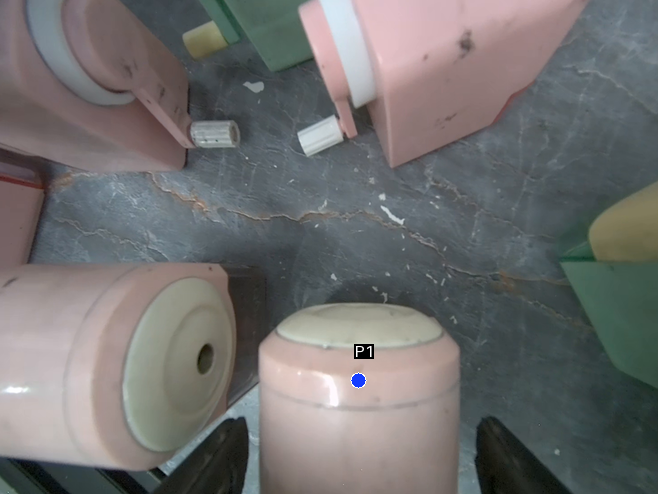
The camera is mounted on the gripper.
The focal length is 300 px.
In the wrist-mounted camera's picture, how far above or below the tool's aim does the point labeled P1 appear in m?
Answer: 0.040m up
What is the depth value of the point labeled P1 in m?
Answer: 0.062m
